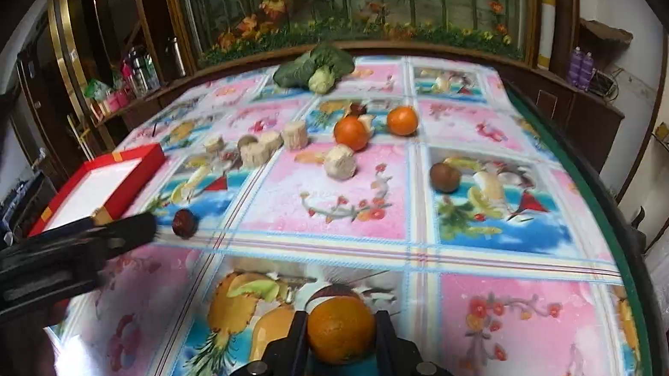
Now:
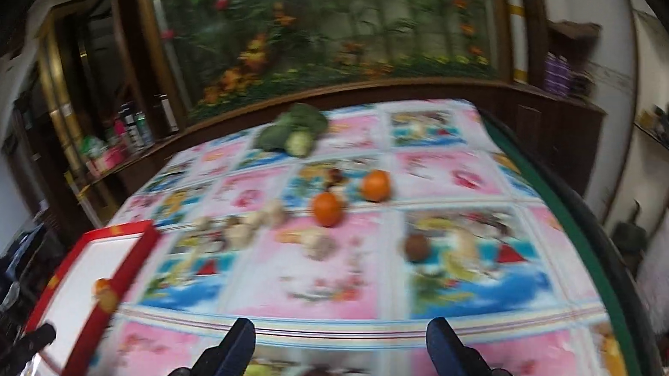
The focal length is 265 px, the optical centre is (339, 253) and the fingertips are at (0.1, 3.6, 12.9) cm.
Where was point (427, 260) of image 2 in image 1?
[455, 193]
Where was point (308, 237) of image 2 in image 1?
[332, 154]
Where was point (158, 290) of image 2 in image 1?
[159, 209]
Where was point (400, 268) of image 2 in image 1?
[428, 196]
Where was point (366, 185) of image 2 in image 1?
[392, 119]
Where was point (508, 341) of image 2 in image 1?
[535, 281]
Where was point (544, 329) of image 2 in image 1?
[567, 277]
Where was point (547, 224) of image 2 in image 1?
[567, 187]
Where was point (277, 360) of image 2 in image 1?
[291, 275]
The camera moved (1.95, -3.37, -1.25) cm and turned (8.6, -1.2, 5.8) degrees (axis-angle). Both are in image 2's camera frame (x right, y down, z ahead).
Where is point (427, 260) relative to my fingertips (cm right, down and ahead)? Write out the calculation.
In image 1: (455, 193)
Lens distortion: too large to triangulate
Depth ≈ 20.7 cm
Right of the camera ≈ 7.2 cm
Down from the camera ≈ 0.5 cm
From the fingertips = (right, down, depth) - fingertips = (7.2, 0.5, 20.7) - (0.1, 3.6, 12.9) = (7.1, -3.1, 7.8) cm
Would closing now pinch that exact spot? no
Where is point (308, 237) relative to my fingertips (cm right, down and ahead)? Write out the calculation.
In image 1: (332, 154)
Lens distortion: too large to triangulate
Depth ≈ 22.1 cm
Right of the camera = (x - centre x) · depth / focal length = (308 - 339) · 22.1 / 265 = -2.6 cm
Down from the camera = (y - centre y) · depth / focal length = (237 - 253) · 22.1 / 265 = -1.3 cm
From the fingertips = (right, down, depth) - fingertips = (-2.6, -1.3, 22.1) - (0.1, 3.6, 12.9) = (-2.7, -4.9, 9.2) cm
Would closing now pinch that exact spot? no
